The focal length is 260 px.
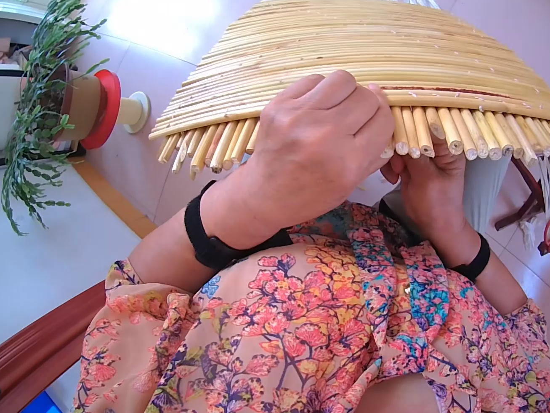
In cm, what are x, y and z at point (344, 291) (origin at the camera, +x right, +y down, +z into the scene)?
(4.7, 5.9, 16.8)

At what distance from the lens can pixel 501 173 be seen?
242 millimetres

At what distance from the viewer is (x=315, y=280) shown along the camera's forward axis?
0.572 feet

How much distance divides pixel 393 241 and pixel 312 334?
0.639 feet

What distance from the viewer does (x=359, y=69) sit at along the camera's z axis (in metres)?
0.192

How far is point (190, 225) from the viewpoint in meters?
0.214

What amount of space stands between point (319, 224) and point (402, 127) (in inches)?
6.82

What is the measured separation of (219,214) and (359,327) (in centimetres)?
12.8

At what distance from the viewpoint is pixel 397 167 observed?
0.207 meters

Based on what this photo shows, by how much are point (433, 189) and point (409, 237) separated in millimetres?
145

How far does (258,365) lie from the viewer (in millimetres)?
129

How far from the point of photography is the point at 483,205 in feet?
0.852

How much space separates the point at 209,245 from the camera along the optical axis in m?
0.205

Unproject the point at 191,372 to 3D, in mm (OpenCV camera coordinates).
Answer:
(-56, 99, 129)

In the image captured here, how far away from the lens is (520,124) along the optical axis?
11.8 centimetres

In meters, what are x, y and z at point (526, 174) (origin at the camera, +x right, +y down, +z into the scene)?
(0.698, -0.100, 0.466)

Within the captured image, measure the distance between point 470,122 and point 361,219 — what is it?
0.603 feet
